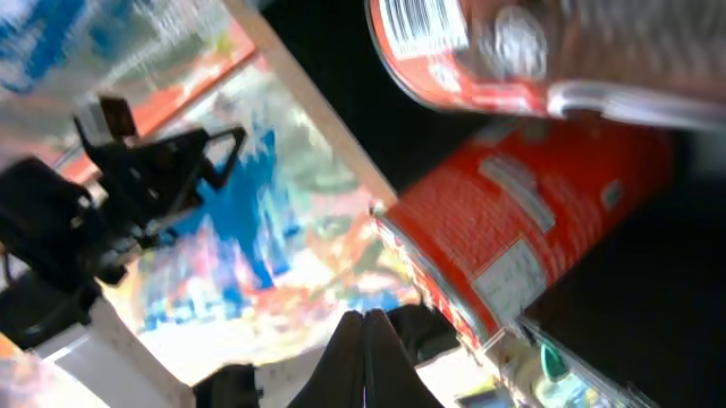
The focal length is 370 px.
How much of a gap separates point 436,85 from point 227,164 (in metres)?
0.353

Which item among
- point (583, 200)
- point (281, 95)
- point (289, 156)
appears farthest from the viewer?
point (289, 156)

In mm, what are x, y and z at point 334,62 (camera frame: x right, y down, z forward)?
(-13, -71, 186)

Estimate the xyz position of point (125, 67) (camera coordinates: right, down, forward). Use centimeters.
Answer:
(-62.3, -35.8, 96.9)

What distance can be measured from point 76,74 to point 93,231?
2.711 feet

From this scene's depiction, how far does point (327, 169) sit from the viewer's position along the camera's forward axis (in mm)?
1288

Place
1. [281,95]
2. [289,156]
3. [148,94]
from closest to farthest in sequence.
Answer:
[148,94]
[281,95]
[289,156]

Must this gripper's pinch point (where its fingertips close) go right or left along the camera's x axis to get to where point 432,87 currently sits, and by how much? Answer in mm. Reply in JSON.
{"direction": "right", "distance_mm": 19}

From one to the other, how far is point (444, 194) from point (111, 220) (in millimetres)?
335

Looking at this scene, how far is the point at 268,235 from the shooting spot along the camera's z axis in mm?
1293

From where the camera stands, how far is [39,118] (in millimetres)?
930

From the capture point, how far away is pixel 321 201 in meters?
1.324

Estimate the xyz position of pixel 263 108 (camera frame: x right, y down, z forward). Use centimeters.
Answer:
(-29.6, -29.0, 113.6)

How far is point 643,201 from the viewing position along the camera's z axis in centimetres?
15.8

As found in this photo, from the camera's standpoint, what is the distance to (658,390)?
11.4 centimetres

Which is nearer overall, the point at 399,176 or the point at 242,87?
the point at 399,176

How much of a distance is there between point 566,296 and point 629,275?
25mm

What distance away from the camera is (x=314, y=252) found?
1388 mm

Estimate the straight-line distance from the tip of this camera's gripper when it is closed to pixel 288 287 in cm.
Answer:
136.1

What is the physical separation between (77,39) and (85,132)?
811 mm

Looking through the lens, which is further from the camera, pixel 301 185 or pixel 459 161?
pixel 301 185

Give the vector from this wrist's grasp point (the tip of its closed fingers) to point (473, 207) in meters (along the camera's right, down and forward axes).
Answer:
(0.041, -0.033, 0.038)

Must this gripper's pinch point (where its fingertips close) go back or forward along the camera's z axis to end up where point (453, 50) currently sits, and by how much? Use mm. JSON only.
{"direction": "back", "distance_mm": 18}

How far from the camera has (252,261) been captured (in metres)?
1.307

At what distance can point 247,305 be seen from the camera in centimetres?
136.5

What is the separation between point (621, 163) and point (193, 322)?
1.446 m

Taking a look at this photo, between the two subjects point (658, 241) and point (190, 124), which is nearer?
point (658, 241)
